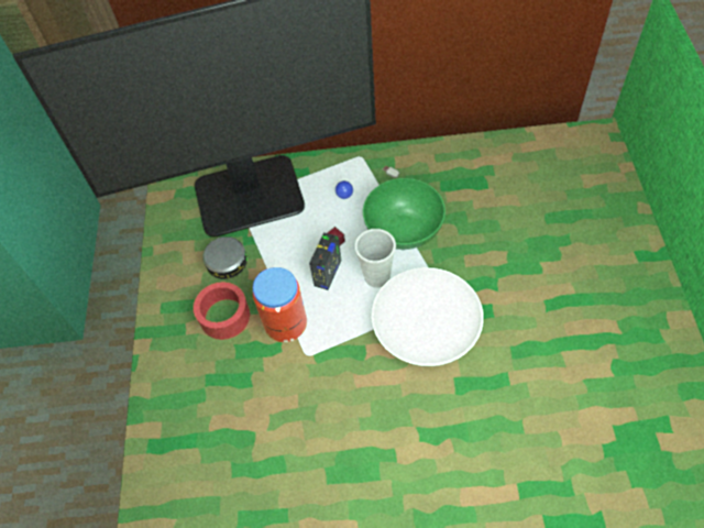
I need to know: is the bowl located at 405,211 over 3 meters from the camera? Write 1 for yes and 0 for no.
0
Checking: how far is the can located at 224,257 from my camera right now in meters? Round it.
1.4
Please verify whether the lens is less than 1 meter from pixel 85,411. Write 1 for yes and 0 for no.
0
